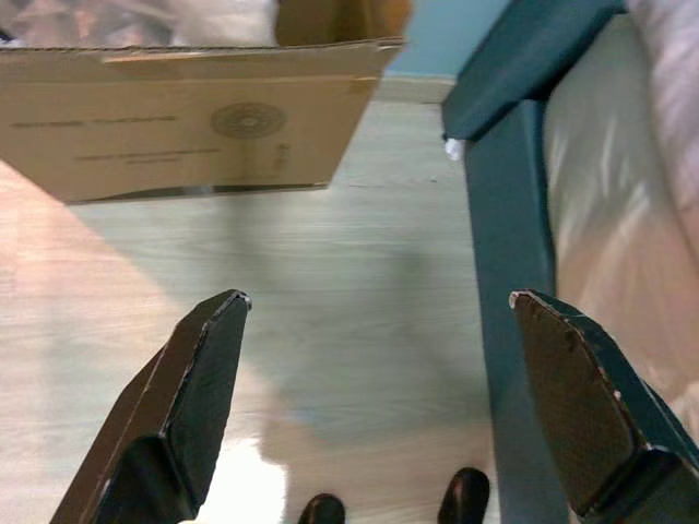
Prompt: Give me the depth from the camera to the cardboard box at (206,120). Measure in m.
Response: It's 0.467 meters away.

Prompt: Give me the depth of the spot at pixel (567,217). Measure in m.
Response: It's 0.601 meters away.

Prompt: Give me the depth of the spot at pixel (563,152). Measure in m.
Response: It's 0.623 meters away.

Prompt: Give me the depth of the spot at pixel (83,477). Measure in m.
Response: It's 0.062 meters away.

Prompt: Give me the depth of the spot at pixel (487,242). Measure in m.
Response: It's 0.812 meters away.

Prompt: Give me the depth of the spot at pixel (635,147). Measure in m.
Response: It's 0.502 meters away.

